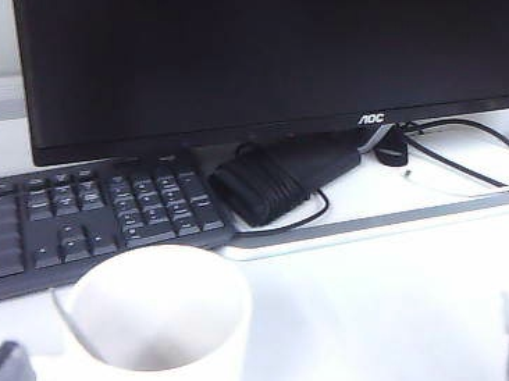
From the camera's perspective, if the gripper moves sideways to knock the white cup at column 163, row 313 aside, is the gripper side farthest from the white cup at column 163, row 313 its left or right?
right
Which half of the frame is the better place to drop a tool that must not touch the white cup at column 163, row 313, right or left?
right
